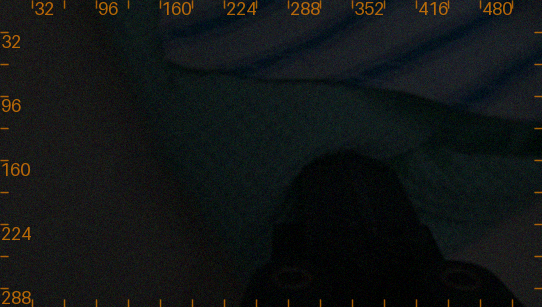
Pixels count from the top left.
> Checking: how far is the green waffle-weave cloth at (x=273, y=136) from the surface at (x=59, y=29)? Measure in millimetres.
70
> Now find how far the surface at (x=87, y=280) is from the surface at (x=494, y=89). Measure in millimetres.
93
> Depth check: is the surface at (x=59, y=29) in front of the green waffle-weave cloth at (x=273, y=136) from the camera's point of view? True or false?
False.
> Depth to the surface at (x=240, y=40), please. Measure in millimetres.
96
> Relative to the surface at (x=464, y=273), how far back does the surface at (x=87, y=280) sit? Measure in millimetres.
38
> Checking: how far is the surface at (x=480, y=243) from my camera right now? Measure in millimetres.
104
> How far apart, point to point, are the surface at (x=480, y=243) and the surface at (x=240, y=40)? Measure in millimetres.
64
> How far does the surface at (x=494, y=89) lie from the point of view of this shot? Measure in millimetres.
99
